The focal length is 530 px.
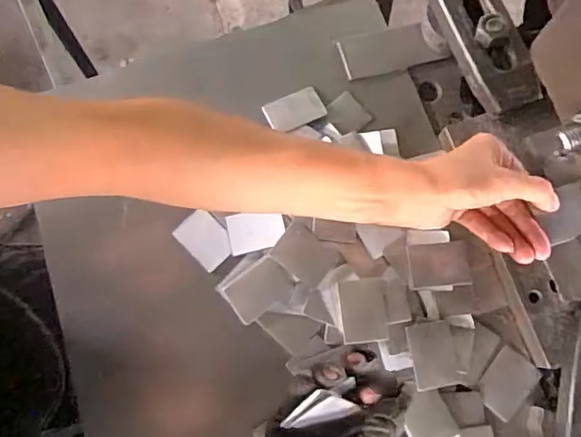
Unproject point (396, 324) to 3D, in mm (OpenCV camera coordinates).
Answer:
(83, 83, 415)

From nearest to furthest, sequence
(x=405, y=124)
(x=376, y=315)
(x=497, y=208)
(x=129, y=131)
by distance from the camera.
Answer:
(x=129, y=131)
(x=497, y=208)
(x=376, y=315)
(x=405, y=124)

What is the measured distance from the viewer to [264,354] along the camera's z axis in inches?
21.58

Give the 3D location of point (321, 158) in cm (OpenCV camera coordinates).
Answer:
(1.9, -3.7, 32.7)

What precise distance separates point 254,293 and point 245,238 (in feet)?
0.149

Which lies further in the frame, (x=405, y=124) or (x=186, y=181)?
(x=405, y=124)

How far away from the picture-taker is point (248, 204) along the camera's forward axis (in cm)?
33.6

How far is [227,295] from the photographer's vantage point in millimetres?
429

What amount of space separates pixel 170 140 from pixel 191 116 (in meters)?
0.020

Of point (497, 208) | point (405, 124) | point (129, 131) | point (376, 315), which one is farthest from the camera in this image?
point (405, 124)

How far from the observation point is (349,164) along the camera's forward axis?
330 mm

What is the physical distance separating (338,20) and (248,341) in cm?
33.1

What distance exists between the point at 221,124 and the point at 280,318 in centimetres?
17.9

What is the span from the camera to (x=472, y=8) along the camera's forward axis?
1.475 ft

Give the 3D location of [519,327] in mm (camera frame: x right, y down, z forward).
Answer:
(182, 86, 425)

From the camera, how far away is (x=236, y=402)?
20.45 inches

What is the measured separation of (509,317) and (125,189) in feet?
1.021

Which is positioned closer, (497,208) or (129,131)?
(129,131)

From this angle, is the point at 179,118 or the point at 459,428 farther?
the point at 459,428

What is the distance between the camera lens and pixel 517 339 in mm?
425

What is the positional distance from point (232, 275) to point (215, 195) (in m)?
0.122

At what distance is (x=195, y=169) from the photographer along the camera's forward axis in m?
0.317

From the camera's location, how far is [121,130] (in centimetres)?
30.0
